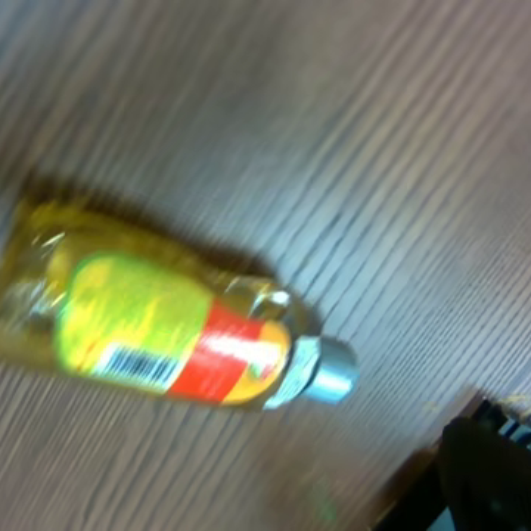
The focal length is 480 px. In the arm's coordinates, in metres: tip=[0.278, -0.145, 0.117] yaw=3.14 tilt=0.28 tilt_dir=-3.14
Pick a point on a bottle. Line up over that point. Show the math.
Bottle: at (115, 311)
Where the gripper would land: (145, 255)
Offset right in the image ≈ -0.013 m
Offset up in the image ≈ -0.014 m
Image right, in the arm's axes = (cos(yaw), sin(yaw)) = (cos(3.14), sin(3.14)) = (-1.000, 0.002)
Image up, in the arm's axes = (-sin(yaw), cos(yaw)) = (-0.002, -1.000)
Move = offset right × image right + offset up × image up = -0.013 × (-1.000, 0.002) + (-0.014) × (-0.002, -1.000) = (0.013, 0.014) m
Goal = tip + move = (0.278, -0.145) + (0.013, 0.014) = (0.291, -0.131) m
Distance to move = √(0.013² + 0.014²) = 0.019 m
Lined up before moving (within 0.02 m)? 0.019 < 0.02, so yes
